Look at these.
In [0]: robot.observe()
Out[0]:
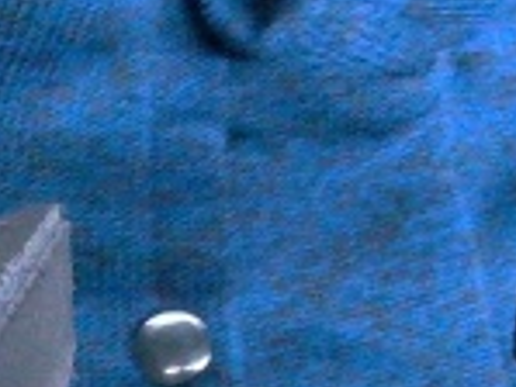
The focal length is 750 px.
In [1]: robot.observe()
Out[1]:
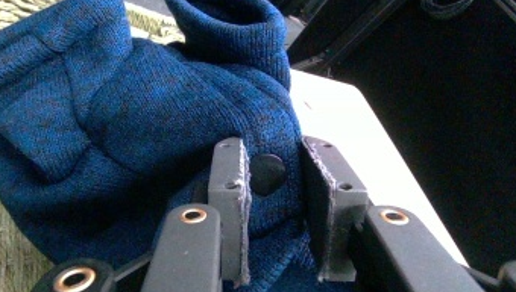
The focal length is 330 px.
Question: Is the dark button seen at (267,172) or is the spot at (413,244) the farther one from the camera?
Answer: The dark button seen at (267,172) is further.

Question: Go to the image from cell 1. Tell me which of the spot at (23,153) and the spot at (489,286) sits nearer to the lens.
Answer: The spot at (489,286) is nearer the lens.

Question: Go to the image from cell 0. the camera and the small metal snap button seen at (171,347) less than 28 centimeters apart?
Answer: yes

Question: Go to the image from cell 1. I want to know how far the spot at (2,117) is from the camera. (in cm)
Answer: I'd estimate 11 centimeters.

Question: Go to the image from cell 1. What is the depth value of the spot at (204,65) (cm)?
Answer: Around 13 centimeters.

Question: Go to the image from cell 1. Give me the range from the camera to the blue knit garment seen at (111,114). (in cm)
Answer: The blue knit garment seen at (111,114) sits about 12 centimeters away.

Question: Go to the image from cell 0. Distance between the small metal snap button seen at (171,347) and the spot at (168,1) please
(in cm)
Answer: About 6 centimeters, straight-line.

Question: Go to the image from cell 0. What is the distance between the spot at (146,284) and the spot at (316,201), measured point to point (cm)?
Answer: Roughly 4 centimeters in a straight line.

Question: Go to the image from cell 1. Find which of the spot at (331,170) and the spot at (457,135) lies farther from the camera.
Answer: The spot at (457,135).

